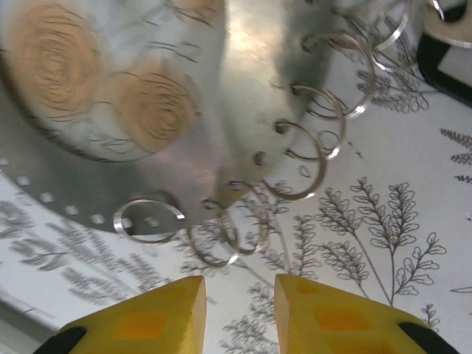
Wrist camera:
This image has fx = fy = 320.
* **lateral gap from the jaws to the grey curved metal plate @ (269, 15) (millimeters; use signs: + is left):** -8
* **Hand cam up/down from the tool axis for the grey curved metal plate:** up
